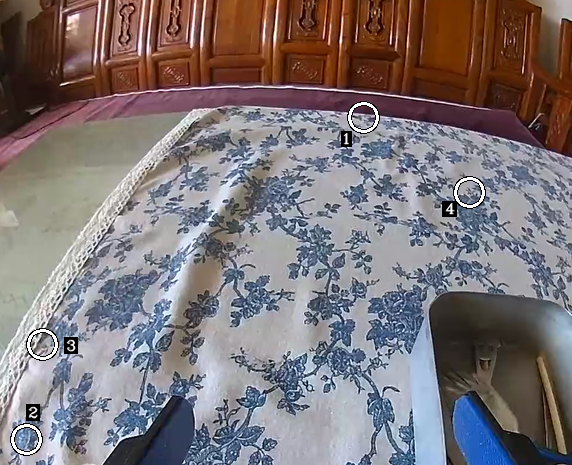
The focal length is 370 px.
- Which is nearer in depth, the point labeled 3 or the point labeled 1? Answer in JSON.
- {"answer": "point labeled 3"}
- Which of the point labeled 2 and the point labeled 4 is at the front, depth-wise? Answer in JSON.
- {"answer": "point labeled 2"}
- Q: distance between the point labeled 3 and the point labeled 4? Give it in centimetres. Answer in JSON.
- {"answer_cm": 49.6}
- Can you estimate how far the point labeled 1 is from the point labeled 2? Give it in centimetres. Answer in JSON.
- {"answer_cm": 64.3}
